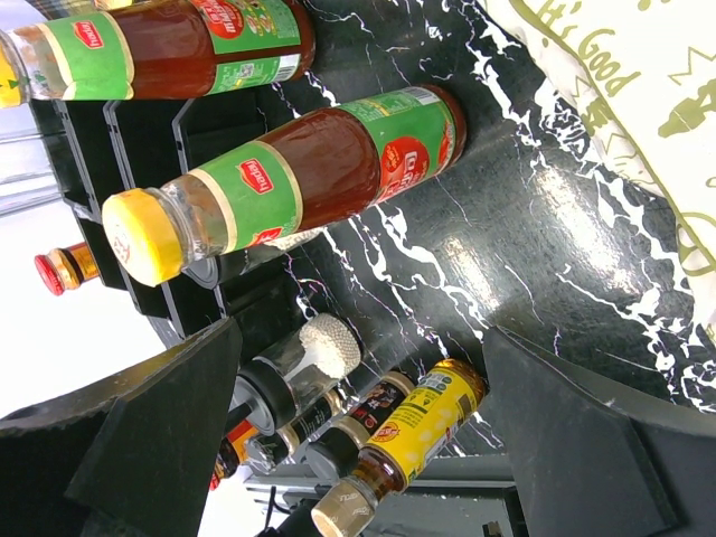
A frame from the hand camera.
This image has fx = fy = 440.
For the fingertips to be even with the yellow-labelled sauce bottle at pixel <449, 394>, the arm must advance 5 cm.
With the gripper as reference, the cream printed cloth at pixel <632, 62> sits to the right.
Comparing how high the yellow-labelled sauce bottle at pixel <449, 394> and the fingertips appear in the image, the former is lower.
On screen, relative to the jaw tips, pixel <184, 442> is lower.
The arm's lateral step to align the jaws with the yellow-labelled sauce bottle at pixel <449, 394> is 6 cm to the right.
